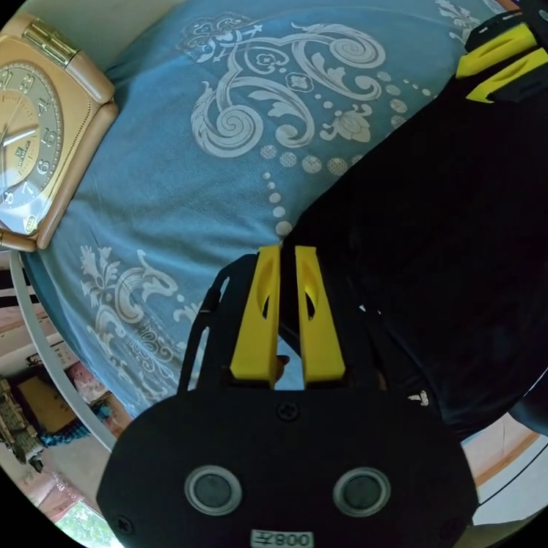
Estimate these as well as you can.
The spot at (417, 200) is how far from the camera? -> It's 23.7 cm away.
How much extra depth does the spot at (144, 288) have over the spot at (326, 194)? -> About 10.1 cm.
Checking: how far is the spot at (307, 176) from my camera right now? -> 27.2 cm or so.
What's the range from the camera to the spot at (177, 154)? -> Roughly 29.5 cm from the viewpoint.
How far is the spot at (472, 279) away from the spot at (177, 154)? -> They're about 54.6 cm apart.
